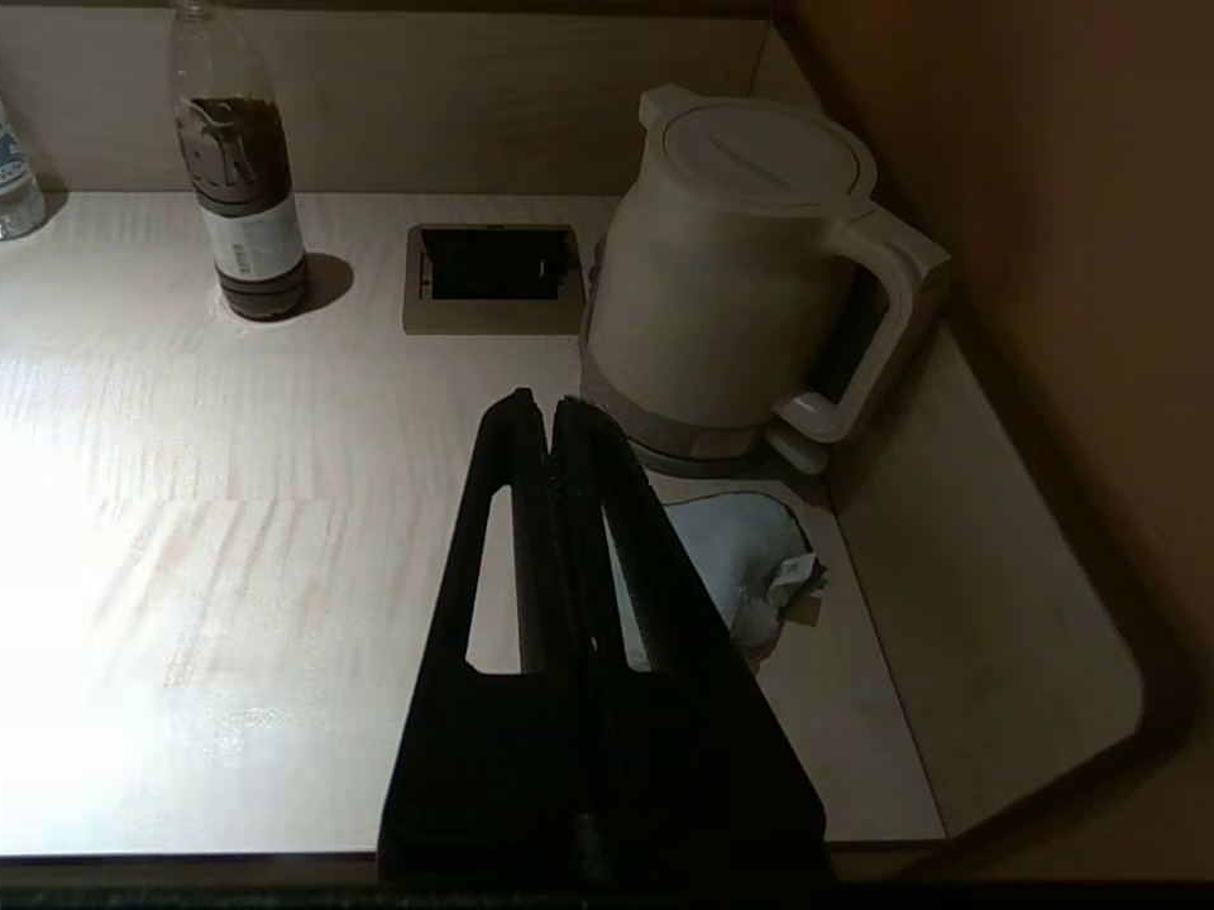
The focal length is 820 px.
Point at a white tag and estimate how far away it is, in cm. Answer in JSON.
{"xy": [259, 250], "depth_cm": 54.6}
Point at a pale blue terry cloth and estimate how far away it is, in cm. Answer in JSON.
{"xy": [736, 528], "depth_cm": 42.1}
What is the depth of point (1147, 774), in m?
0.300
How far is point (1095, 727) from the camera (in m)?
0.296
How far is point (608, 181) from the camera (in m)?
0.686
